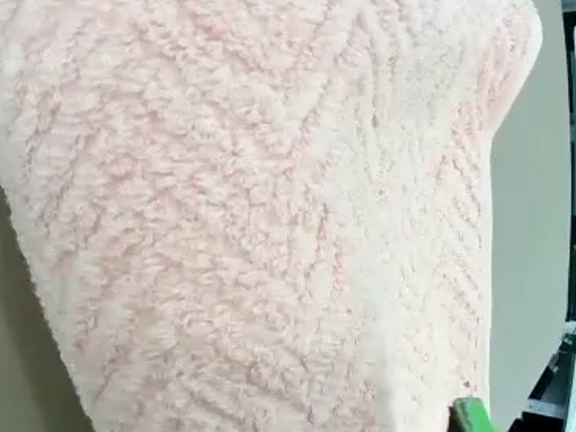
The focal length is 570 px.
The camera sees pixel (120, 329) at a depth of 4.5 in.
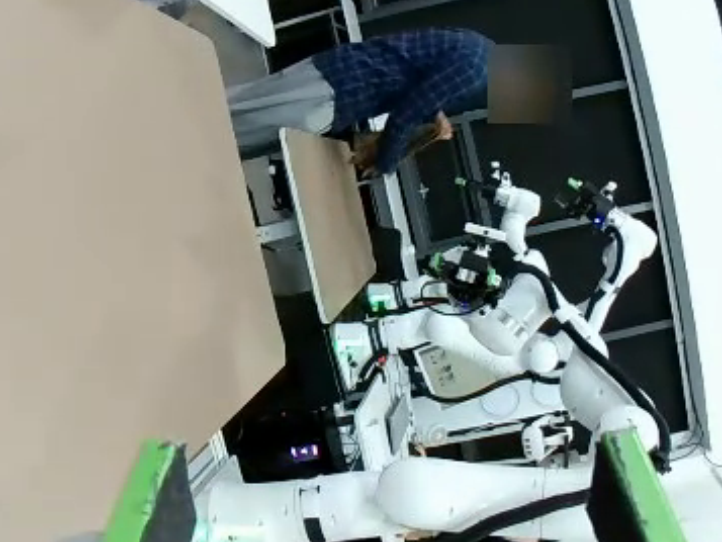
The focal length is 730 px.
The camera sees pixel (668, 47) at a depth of 151.5 in.
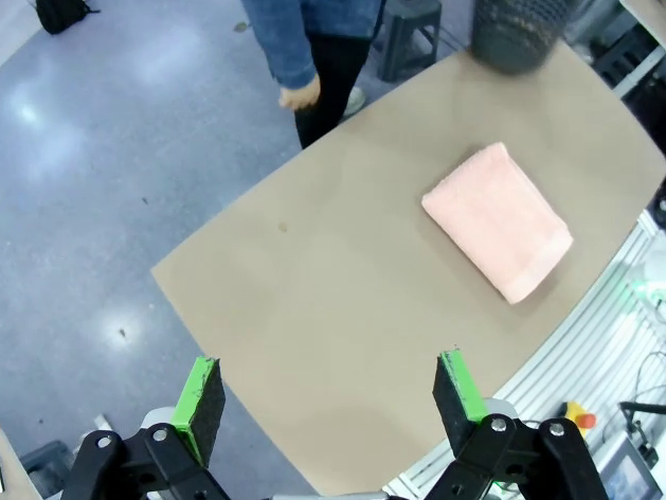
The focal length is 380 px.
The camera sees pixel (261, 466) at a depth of 56.5 in.
